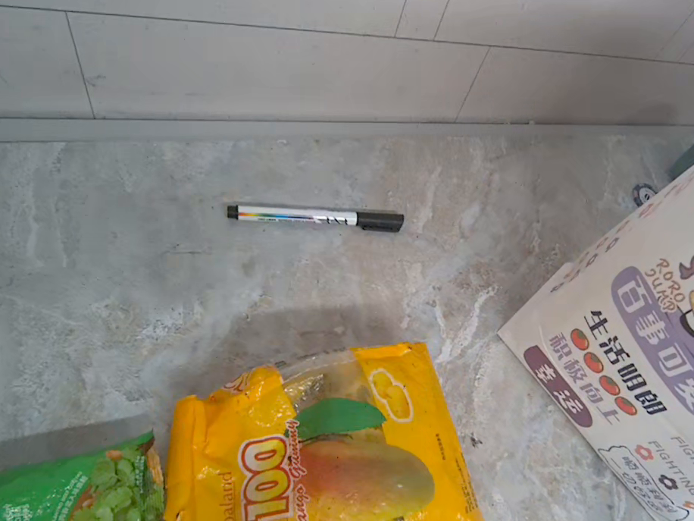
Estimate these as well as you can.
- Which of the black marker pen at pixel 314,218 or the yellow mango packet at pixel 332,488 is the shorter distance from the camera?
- The yellow mango packet, by the look of it.
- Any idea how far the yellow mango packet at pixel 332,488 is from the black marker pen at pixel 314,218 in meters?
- Looks like 0.21m.
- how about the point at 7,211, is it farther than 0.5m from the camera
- Nope.
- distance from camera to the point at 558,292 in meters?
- 0.34m, roughly.
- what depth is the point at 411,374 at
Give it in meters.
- Maybe 0.32m.
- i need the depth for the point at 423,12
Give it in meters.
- Looks like 0.44m.
